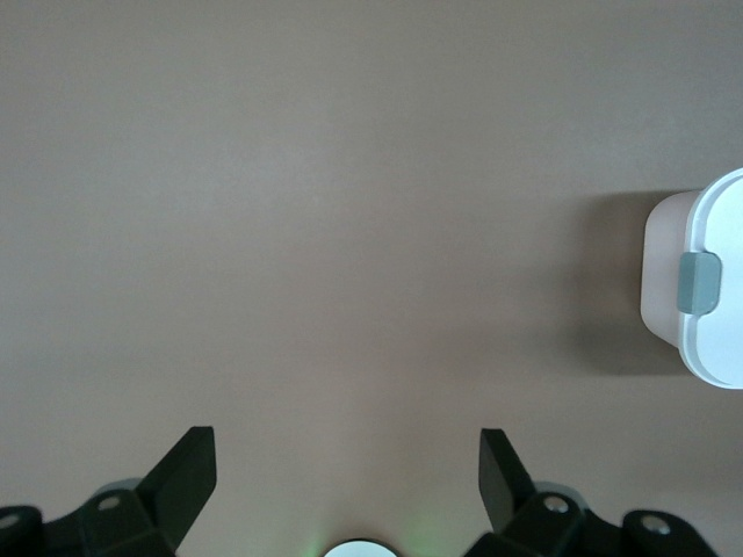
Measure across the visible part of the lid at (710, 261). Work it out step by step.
Actual span ≈ 21.1 cm
Endpoints: (710, 186), (710, 382)
Span in the image = 382 − 186 = 196 px
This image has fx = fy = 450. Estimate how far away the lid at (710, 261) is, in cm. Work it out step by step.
Distance = focal length × actual span ÷ span in the image = 450 × 21.1 ÷ 196 = 48.4 cm
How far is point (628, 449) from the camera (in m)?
0.661
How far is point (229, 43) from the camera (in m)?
0.597
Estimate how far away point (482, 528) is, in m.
0.691
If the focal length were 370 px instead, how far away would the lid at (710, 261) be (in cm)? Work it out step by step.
Distance = focal length × actual span ÷ span in the image = 370 × 21.1 ÷ 196 = 39.8 cm
